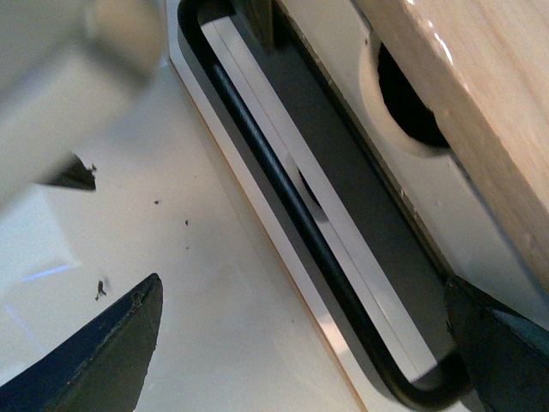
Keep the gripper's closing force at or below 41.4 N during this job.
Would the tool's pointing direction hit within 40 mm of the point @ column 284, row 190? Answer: yep
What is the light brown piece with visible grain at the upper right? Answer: It looks like the edge of a wooden board or worktop.
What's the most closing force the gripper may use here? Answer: The gripper may use at most 41.4 N of closing force.
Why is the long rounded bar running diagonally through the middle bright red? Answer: It isn't red; the long rounded bar is black.
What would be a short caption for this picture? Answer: Tilted close-up of white panels and wood
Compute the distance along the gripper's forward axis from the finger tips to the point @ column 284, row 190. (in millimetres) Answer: about 22 mm
